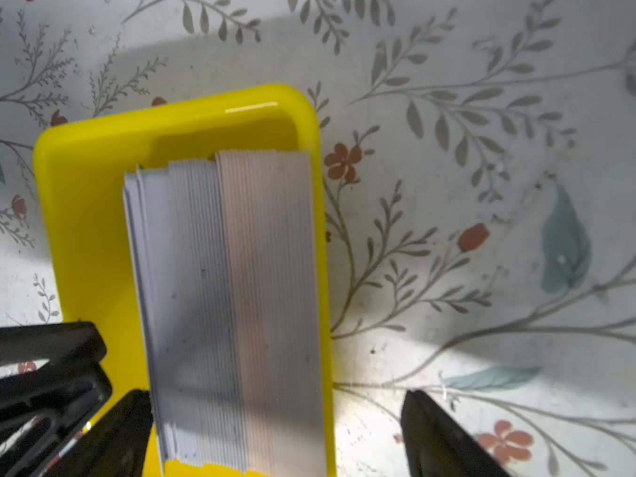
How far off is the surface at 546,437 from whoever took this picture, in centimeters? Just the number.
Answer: 11.6
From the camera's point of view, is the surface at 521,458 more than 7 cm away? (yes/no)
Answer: Yes
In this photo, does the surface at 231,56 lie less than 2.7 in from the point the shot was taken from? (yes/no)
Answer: No
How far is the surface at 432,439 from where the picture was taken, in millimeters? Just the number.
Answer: 84
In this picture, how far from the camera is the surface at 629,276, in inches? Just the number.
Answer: 4.0
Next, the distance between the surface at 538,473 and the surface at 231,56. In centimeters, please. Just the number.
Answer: 17.4
